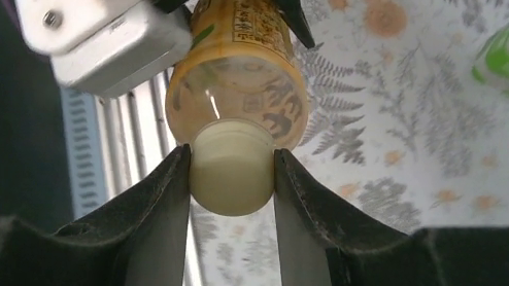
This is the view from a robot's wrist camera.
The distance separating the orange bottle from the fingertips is 3 cm.
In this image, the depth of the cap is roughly 13 cm.
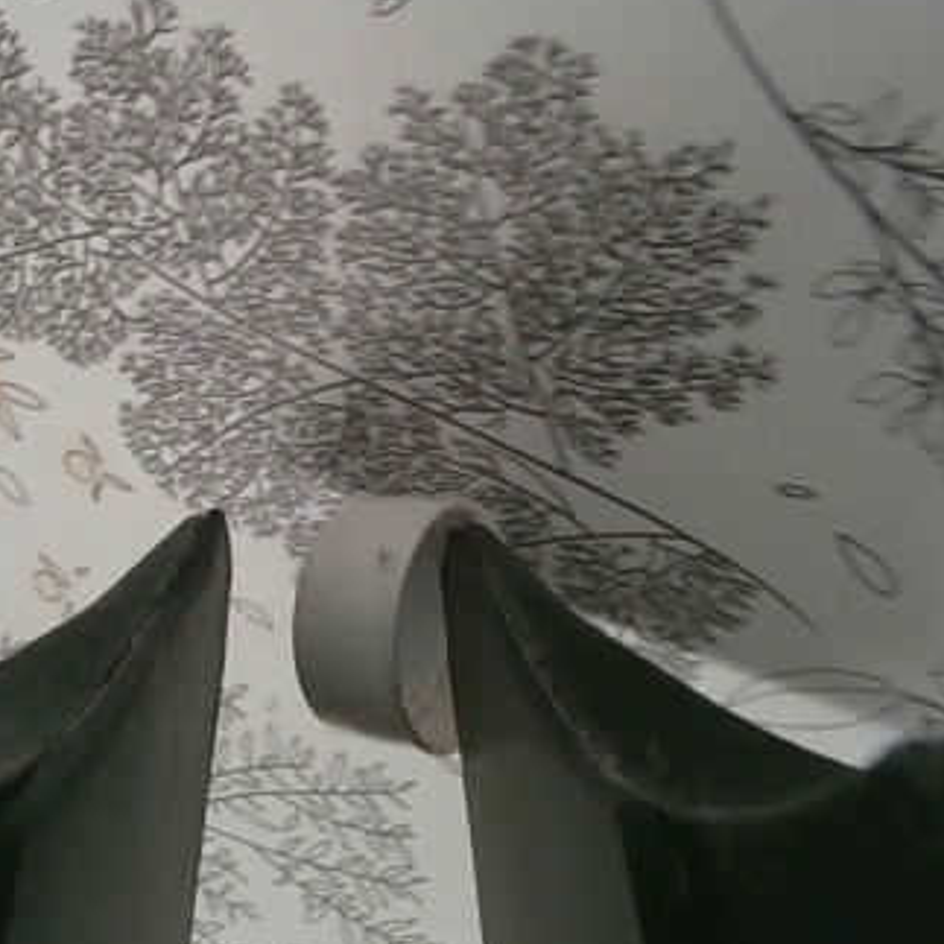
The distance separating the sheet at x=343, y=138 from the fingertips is 5 cm.
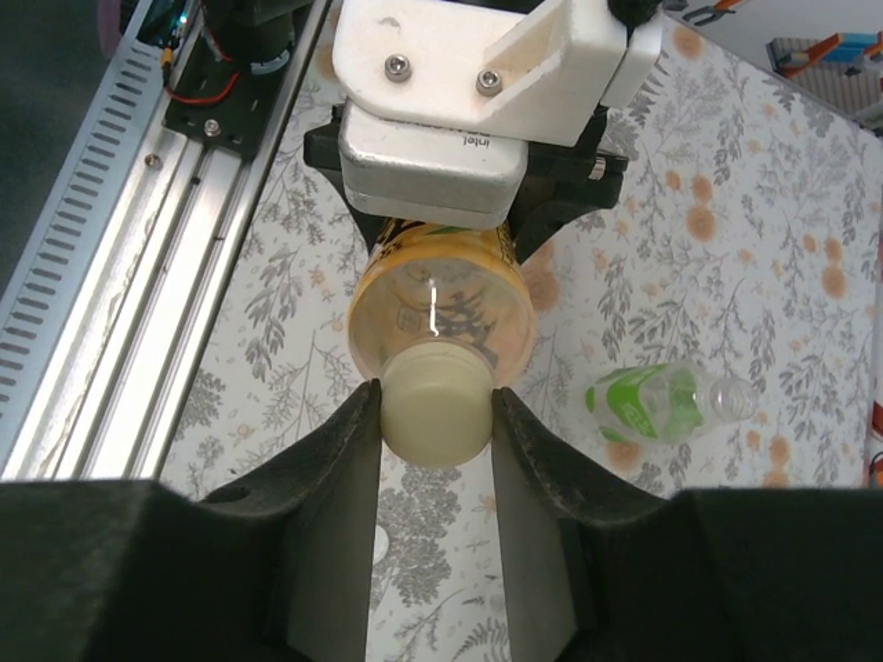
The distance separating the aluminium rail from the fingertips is 35 cm.
